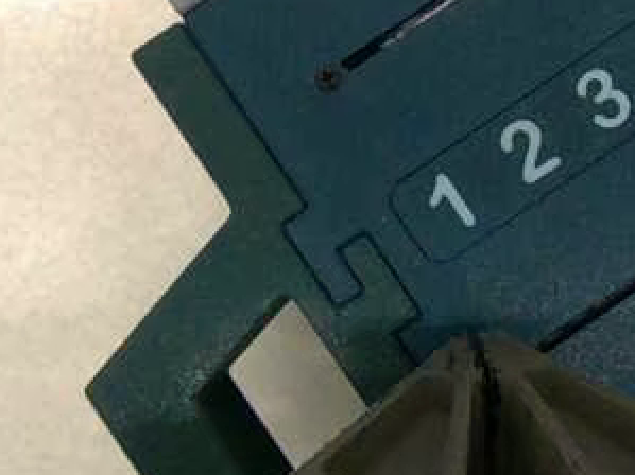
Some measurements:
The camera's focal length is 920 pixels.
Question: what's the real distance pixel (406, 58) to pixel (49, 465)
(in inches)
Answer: 3

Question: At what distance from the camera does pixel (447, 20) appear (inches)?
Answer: 5

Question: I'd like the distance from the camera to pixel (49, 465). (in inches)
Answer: 6

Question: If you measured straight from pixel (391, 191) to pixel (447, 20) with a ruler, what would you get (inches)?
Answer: 1

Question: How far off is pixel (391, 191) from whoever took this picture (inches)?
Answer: 5

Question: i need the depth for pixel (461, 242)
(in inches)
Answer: 5

